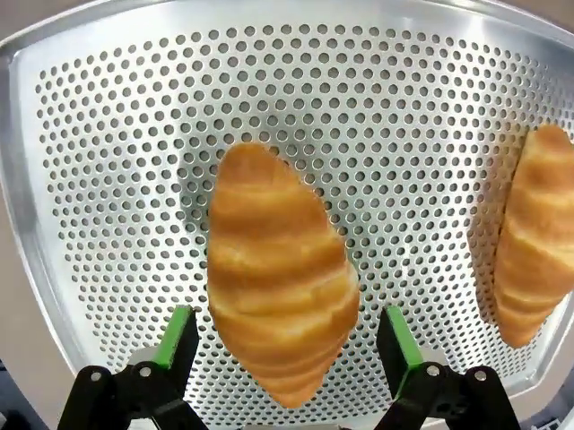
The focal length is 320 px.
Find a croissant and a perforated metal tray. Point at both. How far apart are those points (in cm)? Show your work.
Croissant: at (283, 288), depth ≈ 12.3 cm
Perforated metal tray: at (401, 105), depth ≈ 14.4 cm
Offset in the image plane ≈ 10.0 cm
Depth offset = 14.4 − 12.3 = 2.1 cm
Distance = √(offset in the image plane² + depth offset²) = √(10.0² + 2.1²) = 10.2 cm
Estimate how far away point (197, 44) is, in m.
0.128
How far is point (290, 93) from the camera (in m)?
0.140
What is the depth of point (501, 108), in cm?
14.4
